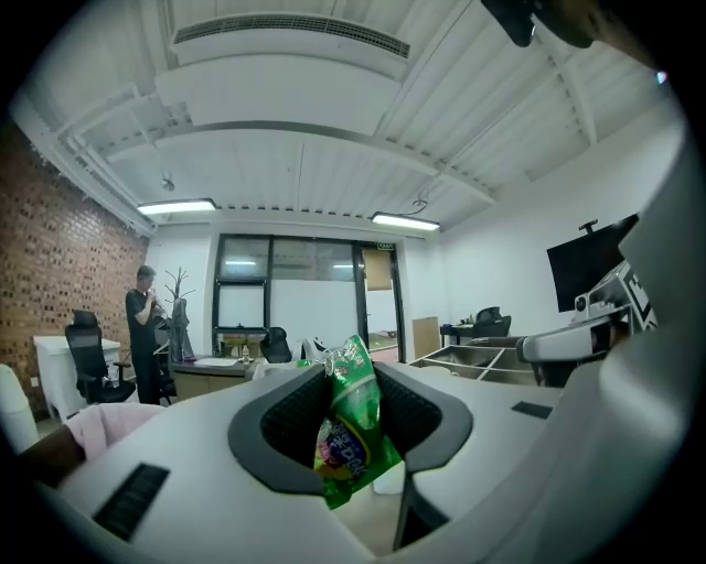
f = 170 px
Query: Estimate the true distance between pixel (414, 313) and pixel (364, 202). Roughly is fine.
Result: 2.5 metres
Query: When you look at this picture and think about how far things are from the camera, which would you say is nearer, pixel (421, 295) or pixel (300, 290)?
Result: pixel (300, 290)
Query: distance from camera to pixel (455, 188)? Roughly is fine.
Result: 2.4 metres
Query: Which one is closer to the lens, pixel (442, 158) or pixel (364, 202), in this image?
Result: pixel (442, 158)
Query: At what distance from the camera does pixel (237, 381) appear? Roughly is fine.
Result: 1.2 metres
